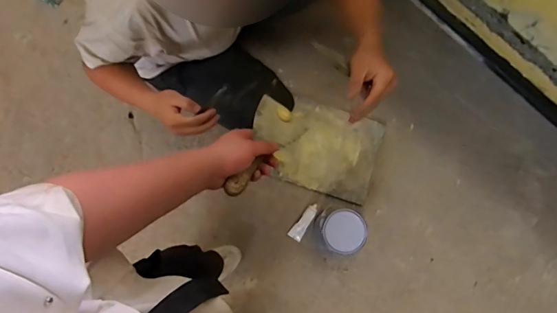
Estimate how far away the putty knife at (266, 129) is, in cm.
66.0
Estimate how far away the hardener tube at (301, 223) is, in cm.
152.3
